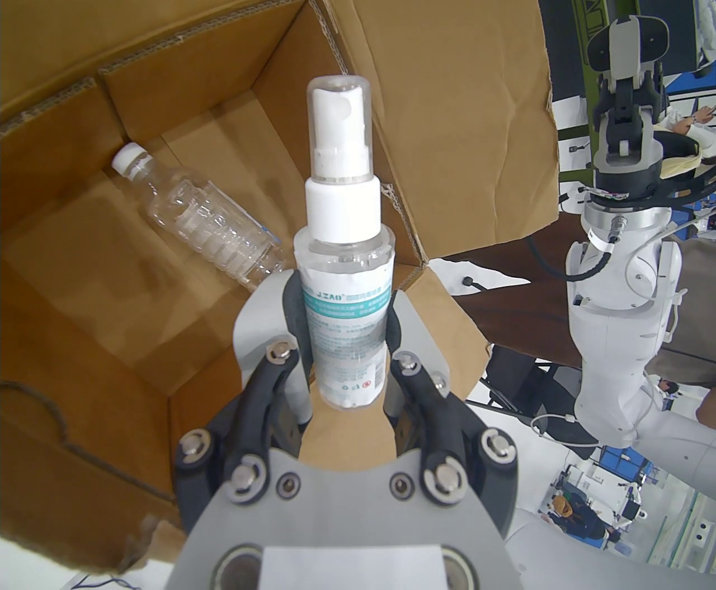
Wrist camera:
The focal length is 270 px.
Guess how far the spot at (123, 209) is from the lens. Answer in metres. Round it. 0.25 m
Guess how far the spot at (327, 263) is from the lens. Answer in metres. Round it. 0.10 m
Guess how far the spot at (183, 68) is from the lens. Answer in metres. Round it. 0.16 m
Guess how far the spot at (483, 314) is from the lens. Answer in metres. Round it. 0.79 m
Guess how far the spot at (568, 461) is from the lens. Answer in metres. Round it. 4.24 m
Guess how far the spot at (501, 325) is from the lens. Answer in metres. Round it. 0.74 m
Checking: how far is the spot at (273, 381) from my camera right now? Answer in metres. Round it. 0.08 m
